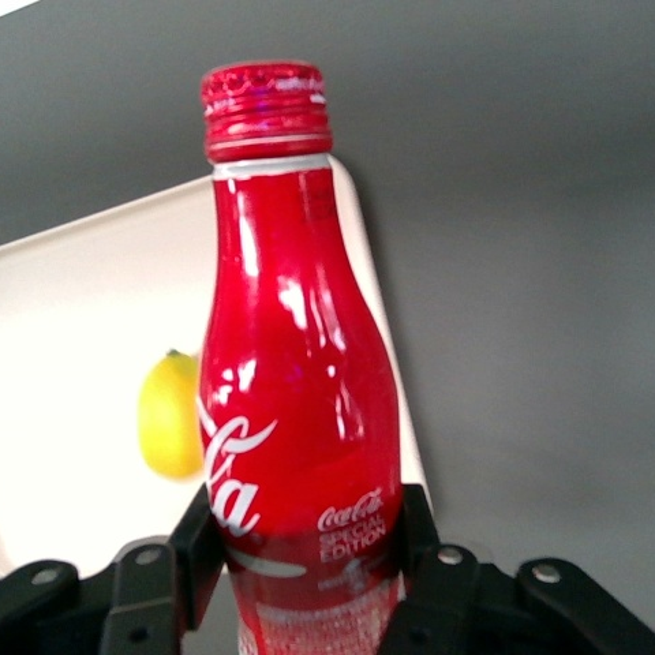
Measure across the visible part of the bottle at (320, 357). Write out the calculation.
Physical size ~ 4.4 cm
Endpoints: (201, 362), (388, 355)
Size in the image = sqrt((388 - 201)**2 + (362 - 355)**2) = 187 px
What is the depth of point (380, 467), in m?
0.124
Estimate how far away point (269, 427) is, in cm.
11.4
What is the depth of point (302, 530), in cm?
11.9
